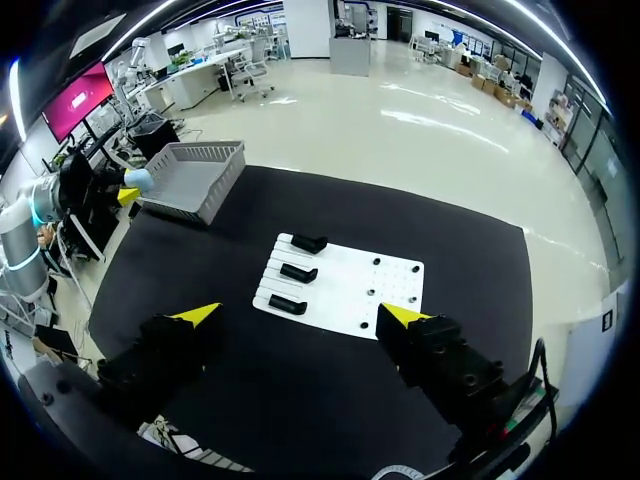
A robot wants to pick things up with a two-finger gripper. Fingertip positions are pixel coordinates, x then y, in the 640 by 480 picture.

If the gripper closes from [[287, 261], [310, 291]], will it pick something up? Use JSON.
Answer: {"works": true}

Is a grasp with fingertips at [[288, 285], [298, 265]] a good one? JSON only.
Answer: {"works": true}

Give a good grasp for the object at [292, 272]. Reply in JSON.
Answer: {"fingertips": [[296, 287], [303, 266]]}

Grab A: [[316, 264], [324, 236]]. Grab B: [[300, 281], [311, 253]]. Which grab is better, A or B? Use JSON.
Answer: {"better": "A", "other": "finger_hits_object"}

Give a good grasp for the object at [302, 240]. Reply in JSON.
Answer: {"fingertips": [[306, 265], [312, 232]]}

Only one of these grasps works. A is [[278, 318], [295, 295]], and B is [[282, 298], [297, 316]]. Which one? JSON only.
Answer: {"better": "A", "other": "too_narrow"}

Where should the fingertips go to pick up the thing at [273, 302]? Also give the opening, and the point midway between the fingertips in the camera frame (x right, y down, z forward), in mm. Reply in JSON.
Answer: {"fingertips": [[285, 318], [293, 295]], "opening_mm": 42, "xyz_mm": [-31, 125, 343]}

